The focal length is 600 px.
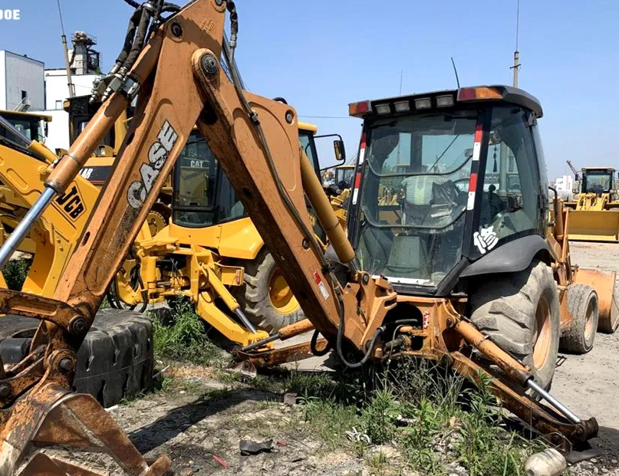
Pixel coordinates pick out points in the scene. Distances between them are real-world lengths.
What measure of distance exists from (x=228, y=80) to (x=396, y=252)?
2031 mm

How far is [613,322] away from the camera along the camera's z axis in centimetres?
732

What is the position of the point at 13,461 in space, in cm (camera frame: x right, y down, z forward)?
(-125, 94, 247)

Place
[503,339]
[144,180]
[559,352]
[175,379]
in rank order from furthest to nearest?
[559,352]
[175,379]
[503,339]
[144,180]

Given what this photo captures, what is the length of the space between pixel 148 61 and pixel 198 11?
1.43 feet

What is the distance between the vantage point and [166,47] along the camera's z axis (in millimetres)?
3046

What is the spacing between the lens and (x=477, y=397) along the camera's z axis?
3.80 m

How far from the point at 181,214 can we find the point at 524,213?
3.91 metres

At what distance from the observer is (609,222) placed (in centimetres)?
1893

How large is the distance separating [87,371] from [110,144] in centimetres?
559

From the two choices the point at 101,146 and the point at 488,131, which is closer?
the point at 488,131

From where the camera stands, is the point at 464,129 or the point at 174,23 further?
the point at 464,129

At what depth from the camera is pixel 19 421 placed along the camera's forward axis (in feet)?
8.36

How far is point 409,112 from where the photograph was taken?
184 inches

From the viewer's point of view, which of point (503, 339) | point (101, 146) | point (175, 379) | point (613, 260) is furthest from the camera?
point (613, 260)

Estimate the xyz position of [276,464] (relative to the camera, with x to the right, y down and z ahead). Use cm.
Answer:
(-19, 133, 347)

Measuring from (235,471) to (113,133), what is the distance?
6.69 meters

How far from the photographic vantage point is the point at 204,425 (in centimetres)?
404

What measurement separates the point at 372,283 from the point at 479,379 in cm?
95

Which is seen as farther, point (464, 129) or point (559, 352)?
point (559, 352)

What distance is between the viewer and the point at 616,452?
13.2 feet

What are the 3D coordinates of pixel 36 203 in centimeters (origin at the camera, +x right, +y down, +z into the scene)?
(-123, -16, 268)

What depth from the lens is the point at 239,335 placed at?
236 inches
